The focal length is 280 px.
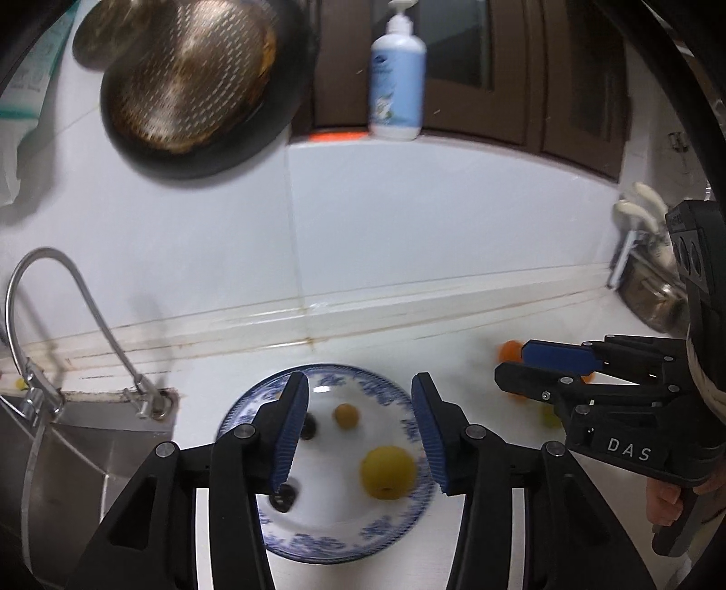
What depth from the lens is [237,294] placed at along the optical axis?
1.062ft

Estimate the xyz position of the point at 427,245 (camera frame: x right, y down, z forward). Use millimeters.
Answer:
(88, -80, 345)

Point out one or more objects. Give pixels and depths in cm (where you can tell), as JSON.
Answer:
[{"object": "soap bottle", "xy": [397, 73], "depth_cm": 21.2}, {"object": "small tan fruit", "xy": [345, 415], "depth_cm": 26.2}, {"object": "sink", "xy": [68, 436]}, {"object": "dark pan", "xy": [195, 81]}, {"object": "blue-and-white plate", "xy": [386, 386], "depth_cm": 29.8}, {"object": "curved tap", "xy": [85, 293]}]

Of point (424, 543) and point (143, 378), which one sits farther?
point (143, 378)

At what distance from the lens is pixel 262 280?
321mm

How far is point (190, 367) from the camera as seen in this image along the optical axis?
1.079 feet

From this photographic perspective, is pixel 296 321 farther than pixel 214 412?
Yes

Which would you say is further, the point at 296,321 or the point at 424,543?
the point at 296,321

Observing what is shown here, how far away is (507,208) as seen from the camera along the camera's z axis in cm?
33.4

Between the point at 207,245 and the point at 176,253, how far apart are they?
0.04 metres

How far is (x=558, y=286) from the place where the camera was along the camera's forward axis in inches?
17.36

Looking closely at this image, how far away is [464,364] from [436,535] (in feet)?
0.71

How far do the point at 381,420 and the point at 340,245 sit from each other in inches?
7.85

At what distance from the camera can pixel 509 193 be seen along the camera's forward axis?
1.049 feet

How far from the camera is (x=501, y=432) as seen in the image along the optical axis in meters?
0.26

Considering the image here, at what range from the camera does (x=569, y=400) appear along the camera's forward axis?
0.09m

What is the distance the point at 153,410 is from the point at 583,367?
0.43m

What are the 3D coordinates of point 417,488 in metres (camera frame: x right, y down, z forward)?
(0.051, 0.159, 0.206)
